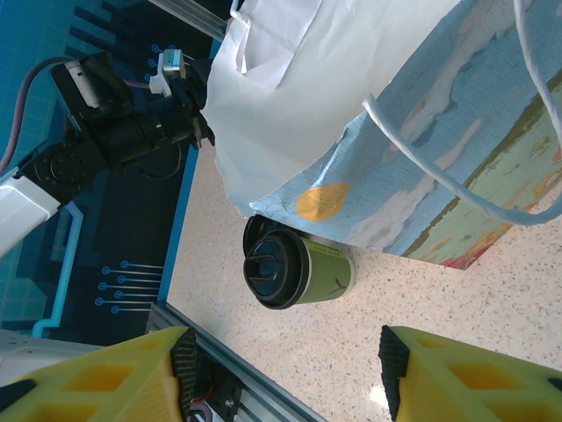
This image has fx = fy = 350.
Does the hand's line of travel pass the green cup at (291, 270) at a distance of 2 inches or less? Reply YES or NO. NO
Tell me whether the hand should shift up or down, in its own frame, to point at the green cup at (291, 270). down
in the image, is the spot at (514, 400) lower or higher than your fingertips lower
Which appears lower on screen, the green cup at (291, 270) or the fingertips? the fingertips
